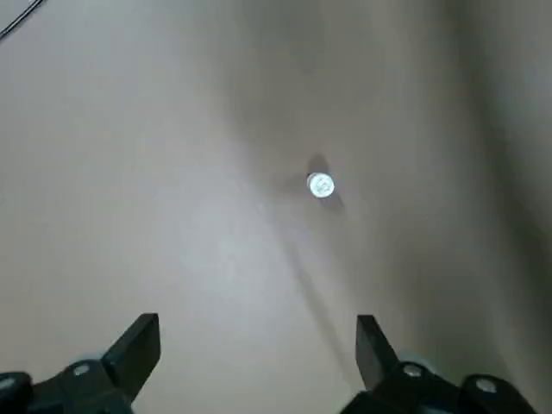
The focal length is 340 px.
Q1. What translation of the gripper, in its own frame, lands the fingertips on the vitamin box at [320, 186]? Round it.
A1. I'd say 0.06 meters right, 0.05 meters up and 0.33 meters forward.

